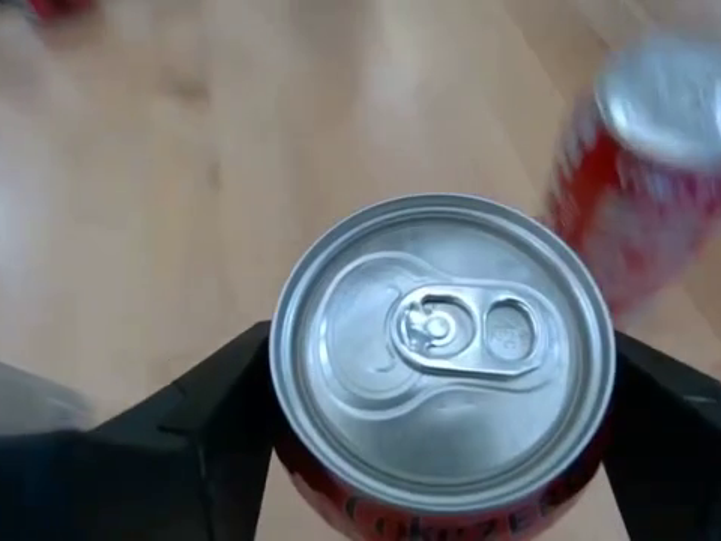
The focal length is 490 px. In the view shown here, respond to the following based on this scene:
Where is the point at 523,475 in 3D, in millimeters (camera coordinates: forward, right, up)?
(72, 24, -31)

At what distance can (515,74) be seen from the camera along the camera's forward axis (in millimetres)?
356

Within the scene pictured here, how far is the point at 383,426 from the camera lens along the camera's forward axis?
0.253 ft

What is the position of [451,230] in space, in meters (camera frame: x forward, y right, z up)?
(0.091, 0.017, 0.007)

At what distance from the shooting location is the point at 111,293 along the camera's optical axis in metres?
0.305

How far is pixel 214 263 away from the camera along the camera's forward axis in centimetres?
30.6

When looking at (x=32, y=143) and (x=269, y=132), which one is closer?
(x=269, y=132)

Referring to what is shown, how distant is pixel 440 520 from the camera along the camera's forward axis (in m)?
0.072

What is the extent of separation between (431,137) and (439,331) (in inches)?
10.93

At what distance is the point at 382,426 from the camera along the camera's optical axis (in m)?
0.077

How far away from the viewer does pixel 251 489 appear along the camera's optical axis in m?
0.085

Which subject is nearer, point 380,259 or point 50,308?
point 380,259

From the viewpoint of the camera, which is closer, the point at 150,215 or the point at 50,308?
the point at 50,308

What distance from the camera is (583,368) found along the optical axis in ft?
0.251

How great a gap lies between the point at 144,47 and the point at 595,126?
410mm

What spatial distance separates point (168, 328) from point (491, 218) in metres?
0.242

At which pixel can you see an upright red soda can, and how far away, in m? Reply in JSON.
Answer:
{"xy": [442, 356], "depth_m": 0.078}

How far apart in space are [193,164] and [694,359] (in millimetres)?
331
